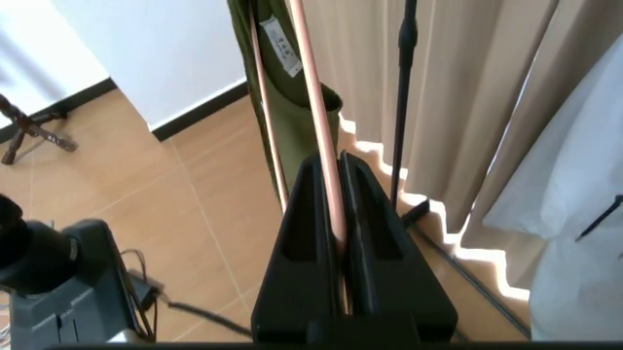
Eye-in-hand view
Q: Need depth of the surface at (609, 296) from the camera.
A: ~0.42 m.
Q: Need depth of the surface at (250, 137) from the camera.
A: ~1.77 m.
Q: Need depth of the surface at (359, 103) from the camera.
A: ~1.24 m.
